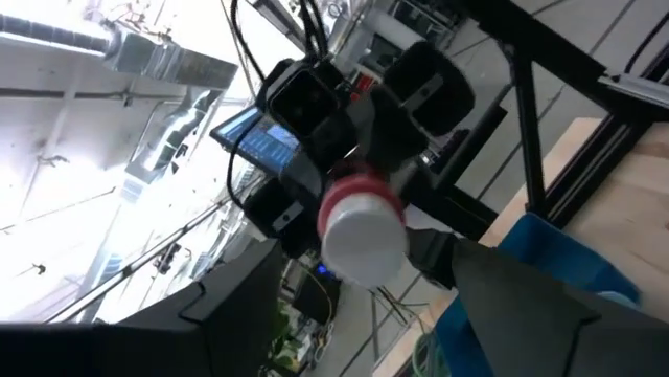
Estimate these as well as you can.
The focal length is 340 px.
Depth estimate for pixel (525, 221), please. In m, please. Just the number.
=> 0.53
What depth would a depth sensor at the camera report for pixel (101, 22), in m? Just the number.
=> 2.12
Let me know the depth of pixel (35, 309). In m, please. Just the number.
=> 3.21
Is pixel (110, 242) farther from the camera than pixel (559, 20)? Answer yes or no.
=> yes
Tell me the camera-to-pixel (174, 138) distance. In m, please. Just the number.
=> 3.74
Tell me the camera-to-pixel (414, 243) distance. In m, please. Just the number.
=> 0.57
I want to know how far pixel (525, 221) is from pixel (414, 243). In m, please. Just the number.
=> 0.18
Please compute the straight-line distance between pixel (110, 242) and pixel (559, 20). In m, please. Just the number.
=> 4.87
